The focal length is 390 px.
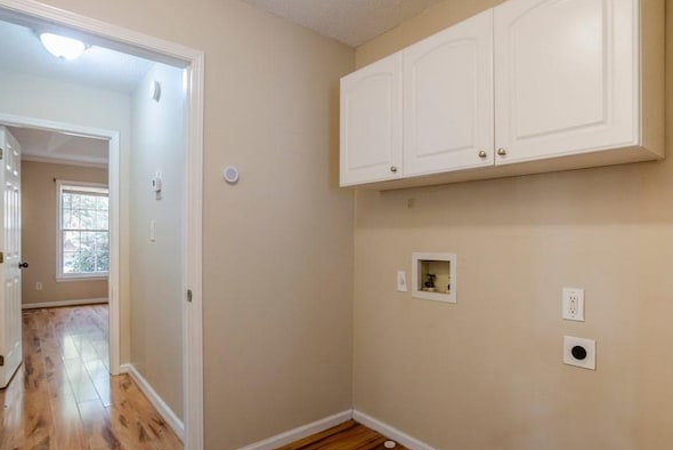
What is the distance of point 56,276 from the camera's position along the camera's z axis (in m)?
6.74

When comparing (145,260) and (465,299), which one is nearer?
(465,299)

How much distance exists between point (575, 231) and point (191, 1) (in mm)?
2064

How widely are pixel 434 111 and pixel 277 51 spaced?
3.37ft

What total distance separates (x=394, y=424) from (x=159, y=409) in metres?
1.61

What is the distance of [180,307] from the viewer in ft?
7.80

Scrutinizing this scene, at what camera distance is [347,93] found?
7.26 ft

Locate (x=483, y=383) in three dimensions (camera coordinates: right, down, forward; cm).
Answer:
(72, 77, 192)

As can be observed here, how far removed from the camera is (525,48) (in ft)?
4.80

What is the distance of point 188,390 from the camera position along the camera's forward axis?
1952 mm

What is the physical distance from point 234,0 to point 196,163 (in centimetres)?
90

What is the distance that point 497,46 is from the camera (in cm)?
155

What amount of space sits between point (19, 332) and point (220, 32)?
3438 mm

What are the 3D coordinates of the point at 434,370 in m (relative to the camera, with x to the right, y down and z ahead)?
(0.53, 0.79, 2.14)

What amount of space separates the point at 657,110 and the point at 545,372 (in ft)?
3.64

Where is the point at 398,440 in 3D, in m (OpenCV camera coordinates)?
(0.36, 1.26, 2.30)

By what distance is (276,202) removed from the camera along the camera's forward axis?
7.38 feet

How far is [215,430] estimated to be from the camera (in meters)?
2.02

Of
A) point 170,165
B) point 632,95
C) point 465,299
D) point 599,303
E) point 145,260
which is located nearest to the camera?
point 632,95

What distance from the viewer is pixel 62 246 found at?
6.80 m

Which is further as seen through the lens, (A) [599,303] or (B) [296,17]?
(B) [296,17]

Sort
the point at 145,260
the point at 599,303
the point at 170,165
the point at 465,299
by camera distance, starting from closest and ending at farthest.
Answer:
the point at 599,303 → the point at 465,299 → the point at 170,165 → the point at 145,260

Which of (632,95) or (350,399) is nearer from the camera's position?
(632,95)
